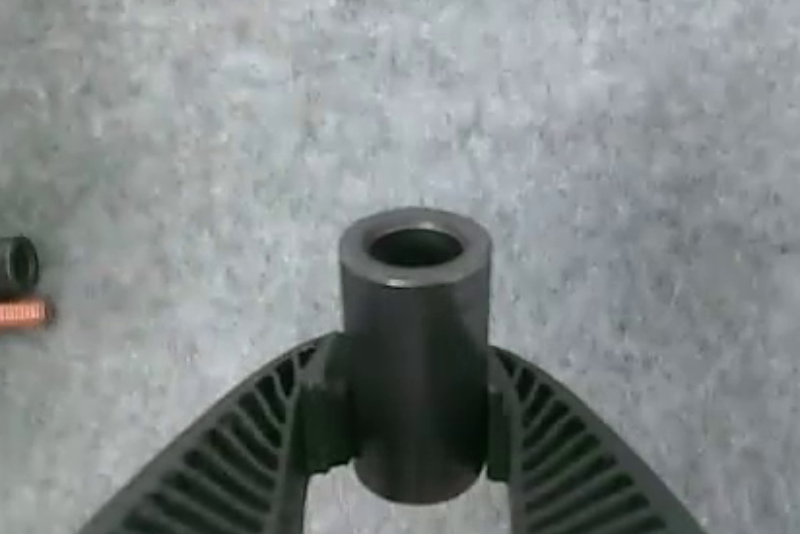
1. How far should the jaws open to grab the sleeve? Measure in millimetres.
~18 millimetres
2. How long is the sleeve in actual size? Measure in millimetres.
~43 millimetres
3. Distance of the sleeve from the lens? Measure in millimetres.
~112 millimetres
